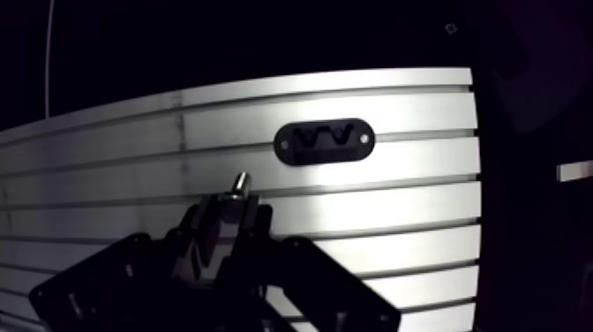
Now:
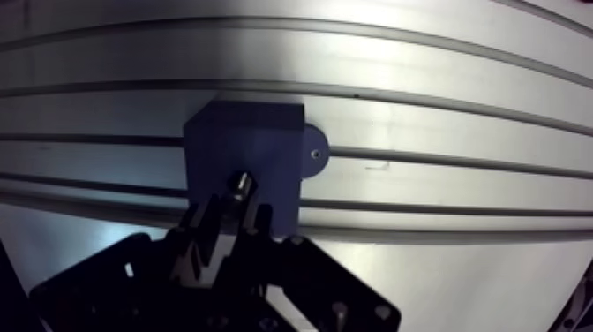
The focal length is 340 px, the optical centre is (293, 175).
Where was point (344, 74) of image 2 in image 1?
hidden
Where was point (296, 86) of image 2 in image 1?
hidden
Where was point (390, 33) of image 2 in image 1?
hidden
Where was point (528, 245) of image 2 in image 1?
out of view
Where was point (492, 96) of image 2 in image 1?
hidden
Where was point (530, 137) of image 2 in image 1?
hidden
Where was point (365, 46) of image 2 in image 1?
hidden
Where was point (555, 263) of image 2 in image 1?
out of view
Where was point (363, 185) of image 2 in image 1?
out of view
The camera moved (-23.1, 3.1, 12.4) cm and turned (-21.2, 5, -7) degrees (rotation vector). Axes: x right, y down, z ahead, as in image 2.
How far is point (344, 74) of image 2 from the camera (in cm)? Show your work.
Same point in image 1: hidden, so can't triangulate
Estimated depth ≈ 24.9 cm
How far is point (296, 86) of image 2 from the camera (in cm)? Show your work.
Same point in image 1: hidden, so can't triangulate
Estimated depth ≈ 25.8 cm
